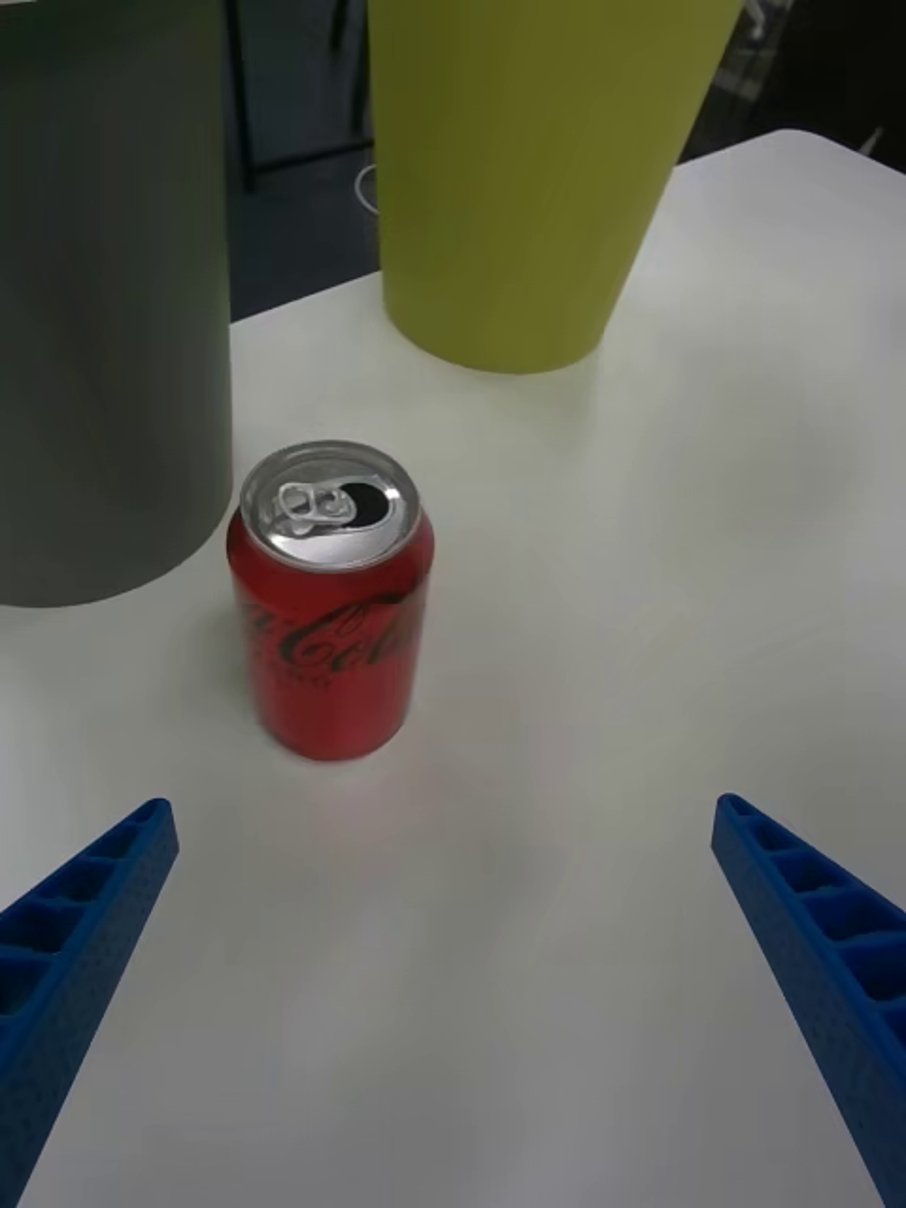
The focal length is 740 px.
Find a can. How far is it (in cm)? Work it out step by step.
Location: (329, 569)
Edges: (238, 601), (423, 601)
Size in pixels = 423 - 238 = 185 px
Physical size ≈ 5.7 cm
Distance from the camera = focal length × physical size / size in pixels = 740 × 5.7 / 185 = 22.8 cm
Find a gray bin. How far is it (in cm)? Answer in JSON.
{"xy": [114, 295], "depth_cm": 24.2}
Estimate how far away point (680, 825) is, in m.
0.306
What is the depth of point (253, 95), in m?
2.256
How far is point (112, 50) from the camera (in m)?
0.191
